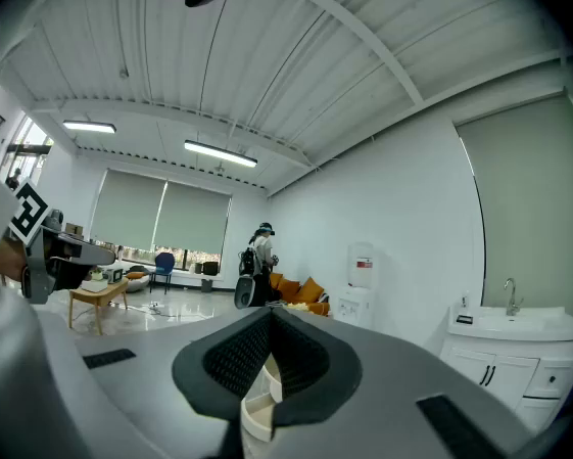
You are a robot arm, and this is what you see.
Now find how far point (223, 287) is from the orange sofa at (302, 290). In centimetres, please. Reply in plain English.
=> Roughly 236 centimeters.
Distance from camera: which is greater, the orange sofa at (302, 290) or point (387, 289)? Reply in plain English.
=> It's the orange sofa at (302, 290).
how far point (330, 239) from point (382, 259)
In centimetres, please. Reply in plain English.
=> Best guess: 81 centimeters.
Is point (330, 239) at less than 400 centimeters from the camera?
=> yes
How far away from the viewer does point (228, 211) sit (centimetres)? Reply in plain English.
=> Maybe 394 centimeters.
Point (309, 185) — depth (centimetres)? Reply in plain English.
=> About 287 centimeters.
